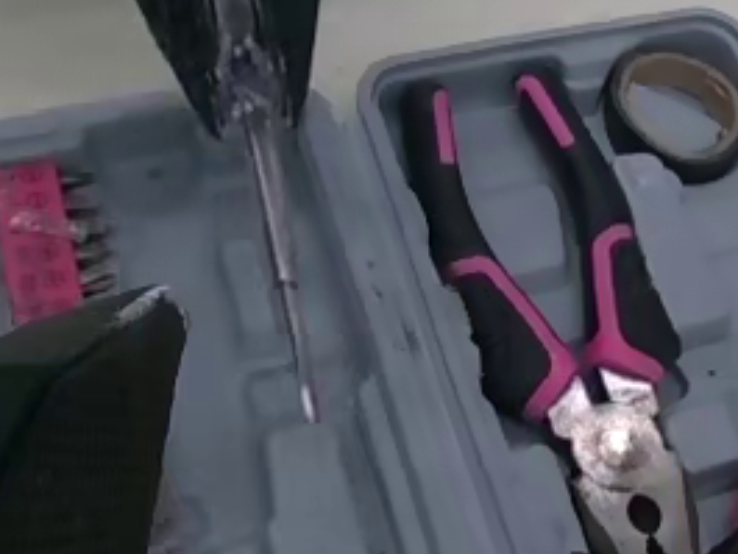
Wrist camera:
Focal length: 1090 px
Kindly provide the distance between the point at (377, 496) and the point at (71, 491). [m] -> Straight line: 0.17 metres.
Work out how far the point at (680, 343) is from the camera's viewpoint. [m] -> I'd say 0.27 metres.
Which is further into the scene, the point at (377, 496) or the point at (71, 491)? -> The more distant is the point at (377, 496).
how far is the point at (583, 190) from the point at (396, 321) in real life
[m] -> The distance is about 0.06 metres.
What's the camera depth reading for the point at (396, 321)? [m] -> 0.26 metres from the camera.
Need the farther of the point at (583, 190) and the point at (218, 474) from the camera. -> The point at (583, 190), by depth.
